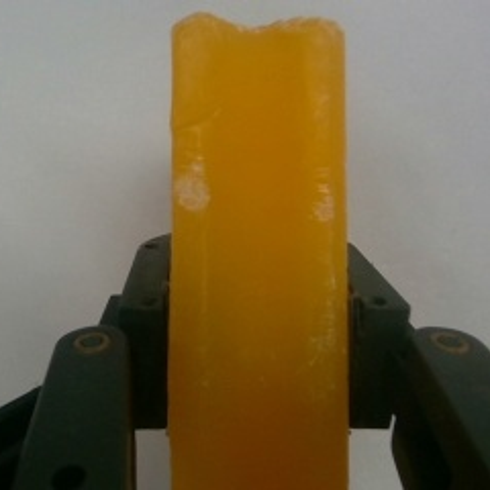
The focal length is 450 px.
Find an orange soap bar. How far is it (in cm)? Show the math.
Pixel: (258, 266)
Opposite edges: (172, 252), (344, 252)
Span in pixels = 344 - 172 = 172 px
Actual span ≈ 3.0 cm
Distance from the camera = focal length * actual span / span in pixels = 450 * 3.0 / 172 = 7.8 cm
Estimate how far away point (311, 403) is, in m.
0.075
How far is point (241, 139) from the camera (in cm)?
7.6
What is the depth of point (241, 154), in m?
0.076
